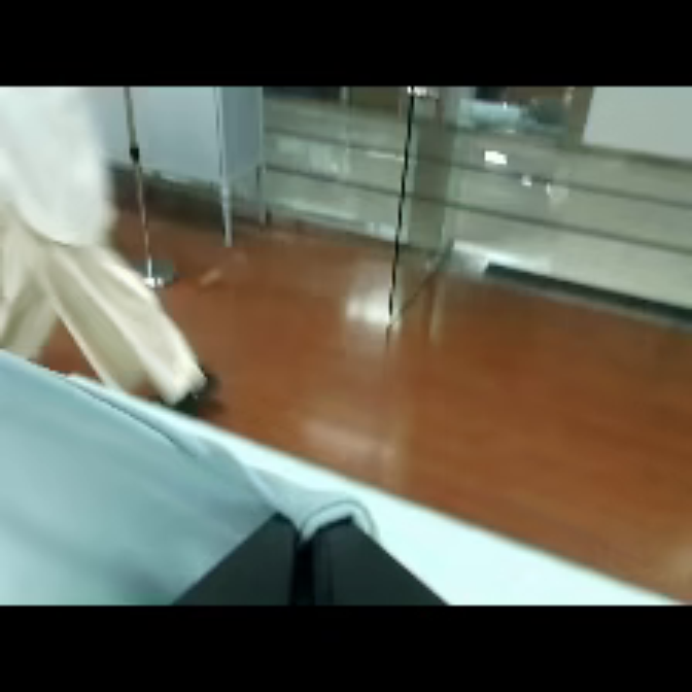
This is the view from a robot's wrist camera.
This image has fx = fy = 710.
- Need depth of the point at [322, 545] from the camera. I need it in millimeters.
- Depth: 172 mm.
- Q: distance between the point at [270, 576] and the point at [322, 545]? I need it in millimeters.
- Somewhere around 29 mm.
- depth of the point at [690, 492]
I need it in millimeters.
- I'd estimate 2235 mm.
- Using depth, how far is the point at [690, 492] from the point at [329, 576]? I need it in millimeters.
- 2427 mm
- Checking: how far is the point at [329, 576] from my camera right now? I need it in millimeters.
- Somewhere near 157 mm.
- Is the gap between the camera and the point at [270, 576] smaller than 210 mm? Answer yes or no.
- yes
